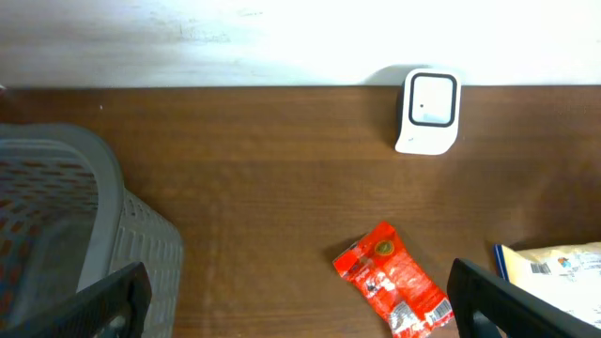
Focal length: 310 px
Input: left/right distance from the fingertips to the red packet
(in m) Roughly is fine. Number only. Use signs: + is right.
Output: 0.11
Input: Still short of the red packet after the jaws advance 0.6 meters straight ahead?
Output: nope
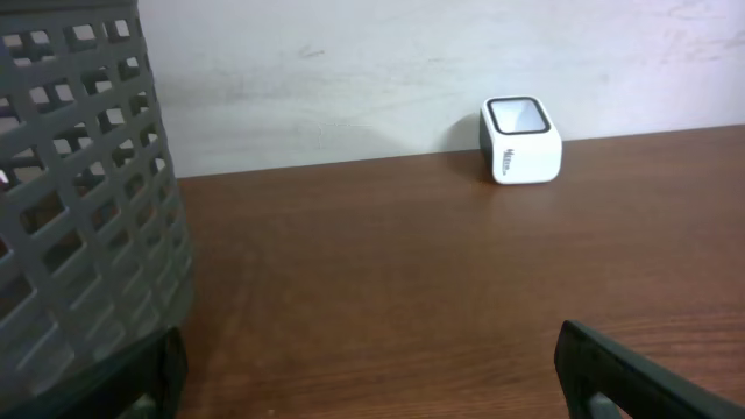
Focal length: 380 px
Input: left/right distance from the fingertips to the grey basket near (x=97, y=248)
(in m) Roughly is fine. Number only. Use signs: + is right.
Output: -0.16
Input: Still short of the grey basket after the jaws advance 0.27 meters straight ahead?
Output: nope
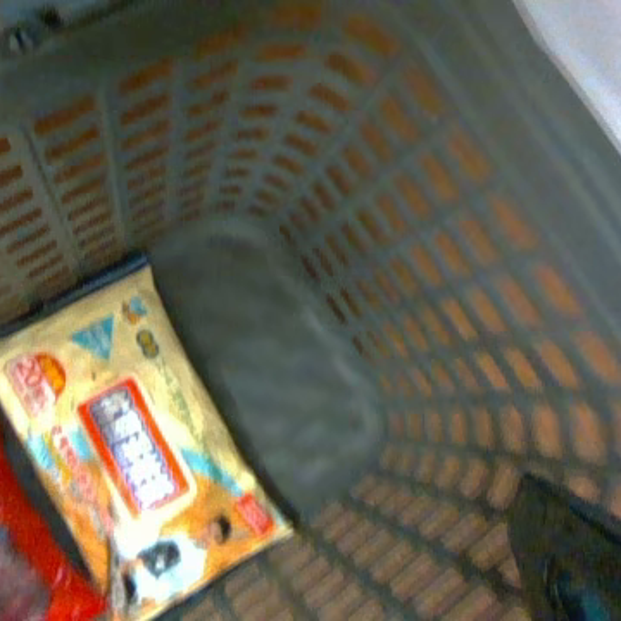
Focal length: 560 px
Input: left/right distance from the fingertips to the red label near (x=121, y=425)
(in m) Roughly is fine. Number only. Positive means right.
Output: -0.08
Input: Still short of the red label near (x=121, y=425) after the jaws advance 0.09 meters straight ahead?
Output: yep
